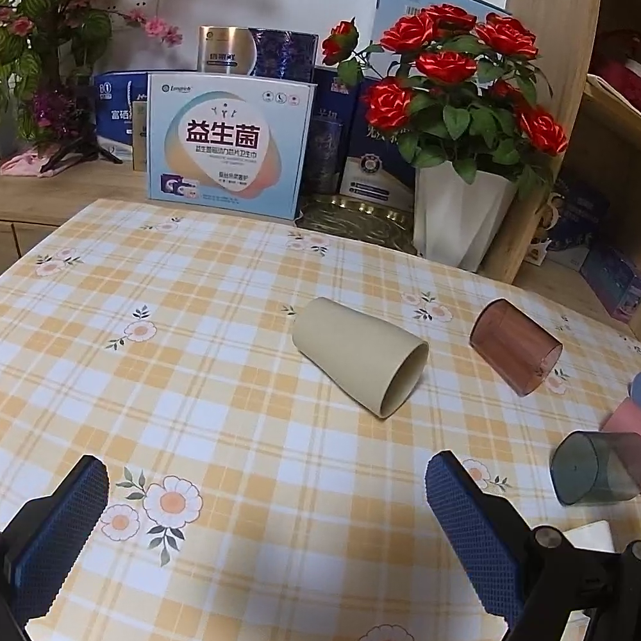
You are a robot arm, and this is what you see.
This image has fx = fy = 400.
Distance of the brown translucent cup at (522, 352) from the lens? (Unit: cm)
The brown translucent cup at (522, 352) has a depth from the camera of 33.8 centimetres.
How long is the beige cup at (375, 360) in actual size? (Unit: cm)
The length of the beige cup at (375, 360) is about 12.2 centimetres.
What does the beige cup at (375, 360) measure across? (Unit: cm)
The span of the beige cup at (375, 360) from edge to edge is 6.2 centimetres.
